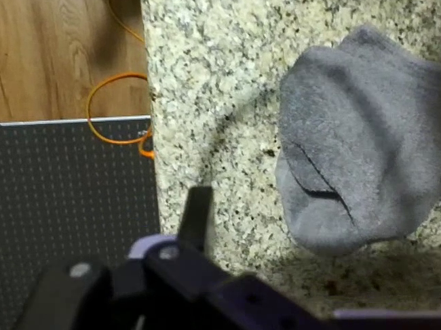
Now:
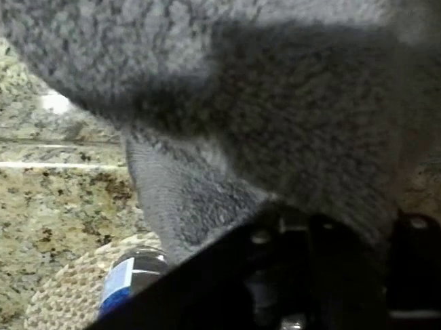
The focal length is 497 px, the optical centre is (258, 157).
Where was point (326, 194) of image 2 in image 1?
moved
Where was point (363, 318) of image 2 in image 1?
on the gripper
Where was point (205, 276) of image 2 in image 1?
on the gripper
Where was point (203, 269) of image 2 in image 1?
on the gripper
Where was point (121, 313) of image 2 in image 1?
on the gripper
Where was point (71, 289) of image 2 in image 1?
out of view
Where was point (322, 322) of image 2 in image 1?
on the gripper
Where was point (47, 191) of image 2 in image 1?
out of view
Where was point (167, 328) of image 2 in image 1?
on the gripper
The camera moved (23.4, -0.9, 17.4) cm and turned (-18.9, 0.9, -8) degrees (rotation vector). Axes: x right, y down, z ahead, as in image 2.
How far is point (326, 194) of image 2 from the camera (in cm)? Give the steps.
In image 1: it moved, so can't triangulate
Depth ~ 13.4 cm
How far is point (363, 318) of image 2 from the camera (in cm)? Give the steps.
In image 1: it moves with the camera, so can't triangulate
Depth ~ 8.6 cm
